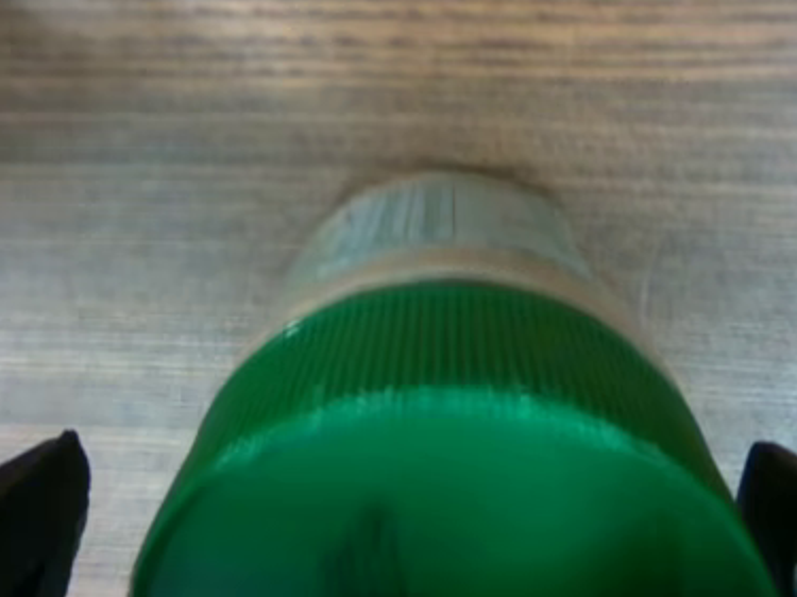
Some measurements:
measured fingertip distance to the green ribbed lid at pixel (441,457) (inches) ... 1.5
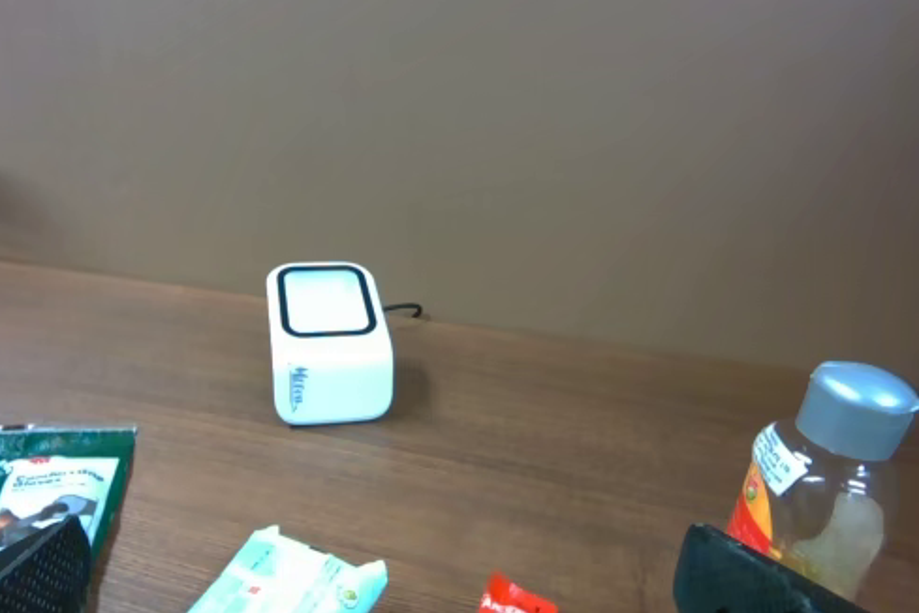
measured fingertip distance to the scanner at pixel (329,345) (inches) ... 13.9
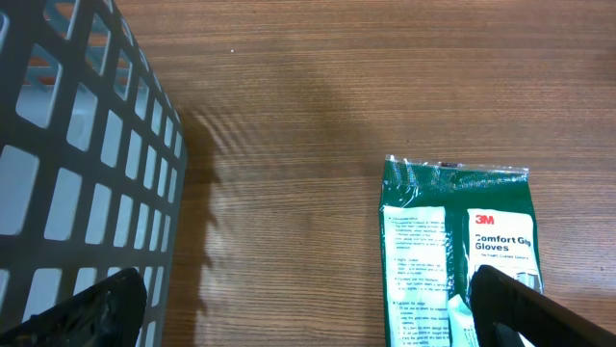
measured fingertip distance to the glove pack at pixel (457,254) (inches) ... 8.2
